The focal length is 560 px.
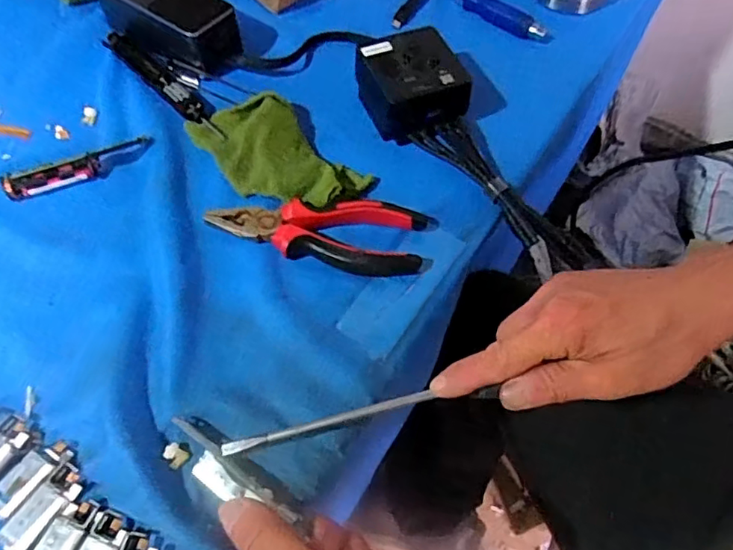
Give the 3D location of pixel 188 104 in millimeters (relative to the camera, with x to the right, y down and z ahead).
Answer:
(-147, -142, 472)

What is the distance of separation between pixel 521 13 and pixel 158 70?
13.60 inches

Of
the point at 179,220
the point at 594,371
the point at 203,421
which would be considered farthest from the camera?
the point at 179,220

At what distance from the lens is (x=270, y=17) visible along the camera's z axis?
0.545 m

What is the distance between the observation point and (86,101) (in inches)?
19.12

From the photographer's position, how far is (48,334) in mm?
380

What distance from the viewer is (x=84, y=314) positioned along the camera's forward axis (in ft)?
1.268

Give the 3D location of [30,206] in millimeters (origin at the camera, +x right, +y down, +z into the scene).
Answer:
(-252, -51, 432)

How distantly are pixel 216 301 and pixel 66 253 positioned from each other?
0.393 feet

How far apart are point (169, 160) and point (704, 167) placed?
2.791ft

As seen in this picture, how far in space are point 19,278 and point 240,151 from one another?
18.0cm

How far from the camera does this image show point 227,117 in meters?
0.469

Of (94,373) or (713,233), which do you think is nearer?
(94,373)

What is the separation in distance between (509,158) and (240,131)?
1.050ft

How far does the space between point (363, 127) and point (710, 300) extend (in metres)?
0.307

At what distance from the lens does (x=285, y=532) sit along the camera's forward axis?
285mm

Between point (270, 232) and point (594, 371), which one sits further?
point (270, 232)

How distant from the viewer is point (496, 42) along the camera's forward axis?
55.0 centimetres

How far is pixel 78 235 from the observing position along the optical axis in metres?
0.420

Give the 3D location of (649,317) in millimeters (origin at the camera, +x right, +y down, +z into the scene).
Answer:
(145, 22, 278)

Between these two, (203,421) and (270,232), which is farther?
(270,232)

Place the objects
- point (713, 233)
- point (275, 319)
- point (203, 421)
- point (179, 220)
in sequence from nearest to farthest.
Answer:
point (203, 421)
point (275, 319)
point (179, 220)
point (713, 233)

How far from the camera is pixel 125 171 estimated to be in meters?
0.448
